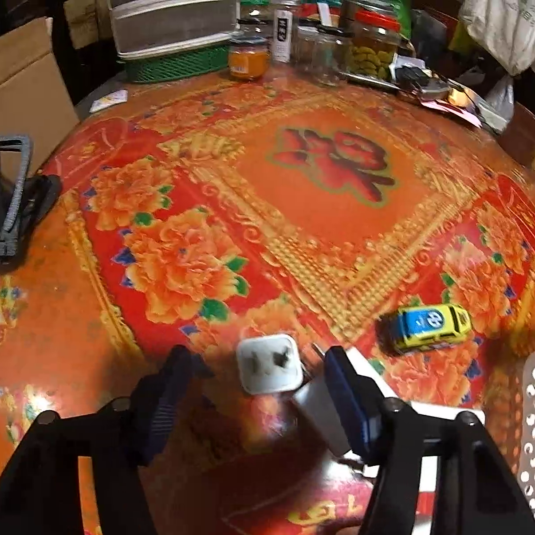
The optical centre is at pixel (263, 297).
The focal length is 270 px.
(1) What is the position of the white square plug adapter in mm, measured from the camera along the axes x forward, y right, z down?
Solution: [120, 6, 39]
